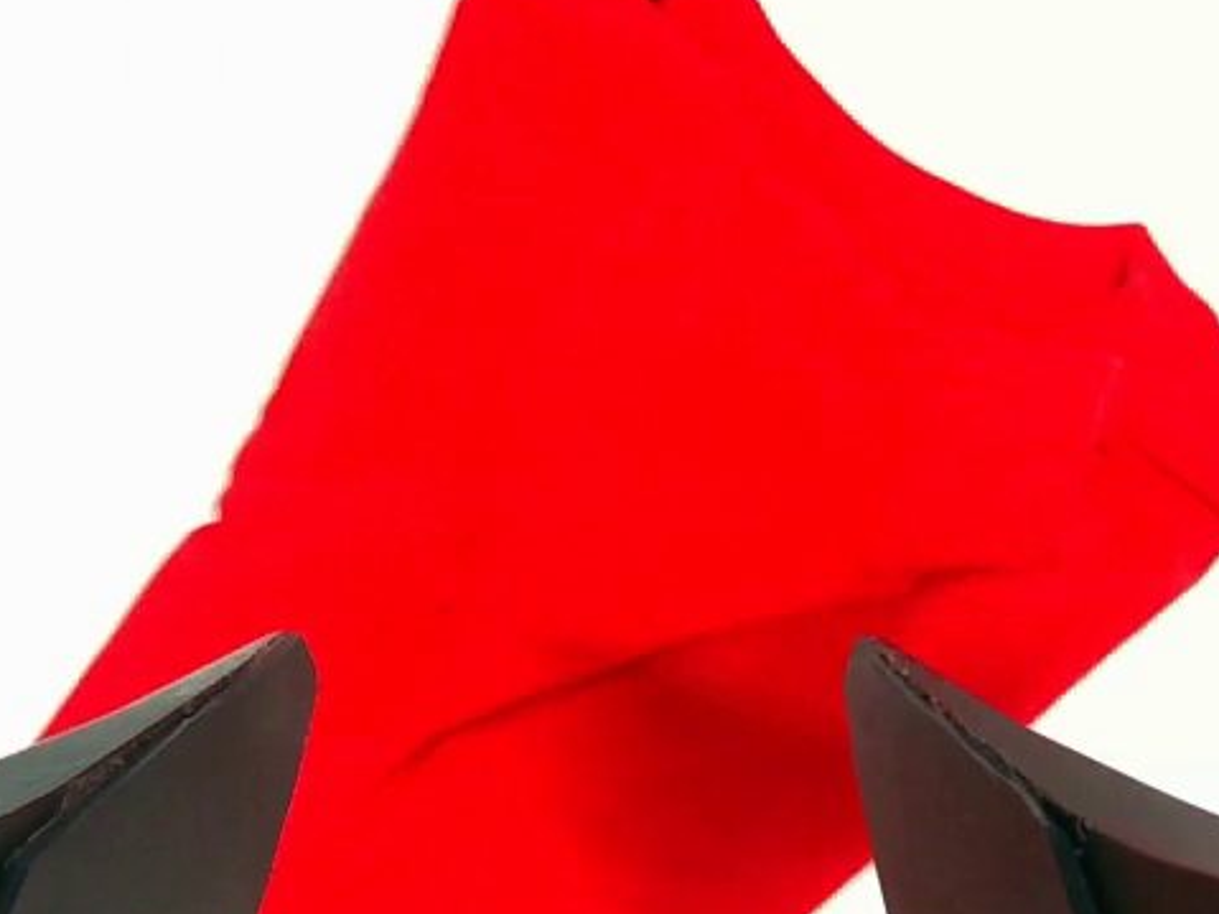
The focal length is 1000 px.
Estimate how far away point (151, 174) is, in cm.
30.8
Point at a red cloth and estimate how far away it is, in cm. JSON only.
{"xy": [673, 393], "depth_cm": 26.3}
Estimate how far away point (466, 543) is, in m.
0.269
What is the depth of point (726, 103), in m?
0.258
